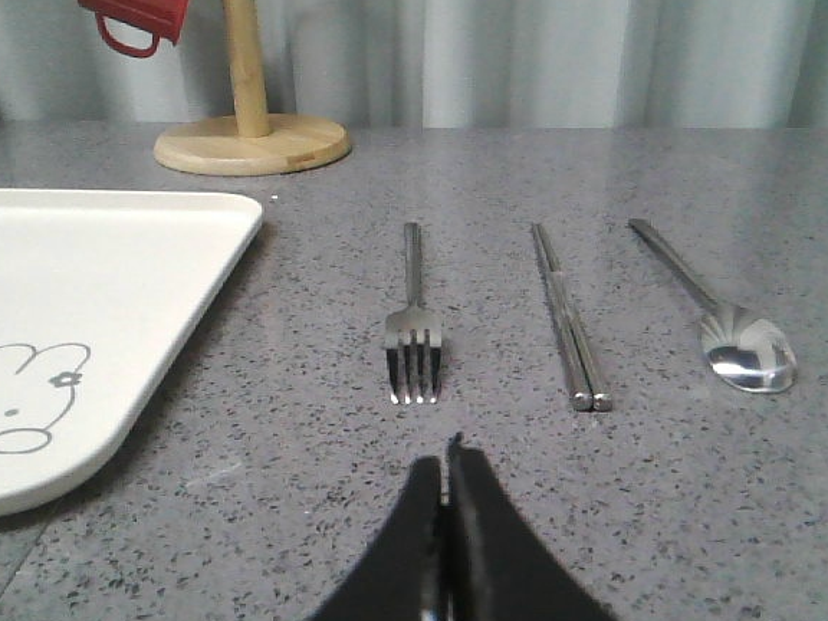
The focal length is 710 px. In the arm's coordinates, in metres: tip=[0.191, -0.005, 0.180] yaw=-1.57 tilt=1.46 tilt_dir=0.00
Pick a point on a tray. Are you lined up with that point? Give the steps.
Tray: at (98, 299)
Spot straight below the gripper: below the image
Gap right in the image ~ -0.165 m
Gap up in the image ~ 0.214 m
Image right, in the arm's axes = (cos(yaw), sin(yaw)) = (cos(-1.57), sin(-1.57)) = (0.001, -1.000)
Image up, in the arm's axes = (-sin(yaw), cos(yaw)) = (1.000, 0.001)
Move = gap right * image right + gap up * image up = -0.165 * (0.001, -1.000) + 0.214 * (1.000, 0.001) = (0.214, 0.165) m
Target = tip + move = (0.191, -0.005) + (0.214, 0.165) = (0.405, 0.160) m
Length of the move = sqrt(0.214**2 + 0.165**2) = 0.270 m
Lined up (within 0.02 m)? 0.270 >= 0.02, so no
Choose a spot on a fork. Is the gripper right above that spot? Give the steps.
Fork: at (411, 329)
Spot straight below the gripper: below the image
Gap right in the image ~ -0.015 m
Gap up in the image ~ 0.166 m
Image right, in the arm's axes = (cos(yaw), sin(yaw)) = (cos(-1.57), sin(-1.57)) = (0.001, -1.000)
Image up, in the arm's axes = (-sin(yaw), cos(yaw)) = (1.000, 0.001)
Move = gap right * image right + gap up * image up = -0.015 * (0.001, -1.000) + 0.166 * (1.000, 0.001) = (0.166, 0.015) m
Target = tip + move = (0.191, -0.005) + (0.166, 0.015) = (0.357, 0.010) m
Length of the move = sqrt(0.166**2 + 0.015**2) = 0.167 m
Lined up (within 0.02 m)? 0.167 >= 0.02, so no
